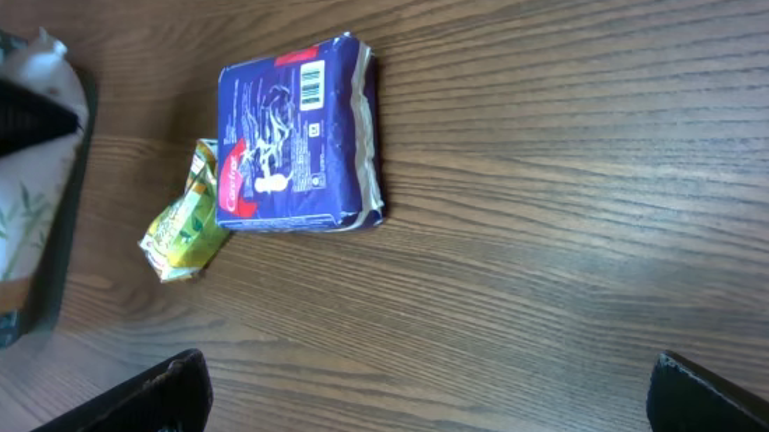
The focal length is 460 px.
How far in front of the tool tip does the barcode at (313, 69) sit along the gripper's axis, ignoring sideways offset in inches? Leave out the unit.
Answer: 9.5
is the barcode at (313, 69) left of the jaws
Answer: yes
Compute the lateral displacement of the purple packet from the center of the fingertips. Report lengths in inches.
Answer: 3.4 to the left
How far does the hand have to reach forward to get level with the purple packet in inches? Leave out the unit.
Answer: 8.7
In this camera frame, is the barcode at (313, 69) above or below where the gripper is pointing, i.e. should it move up or down?
Answer: up
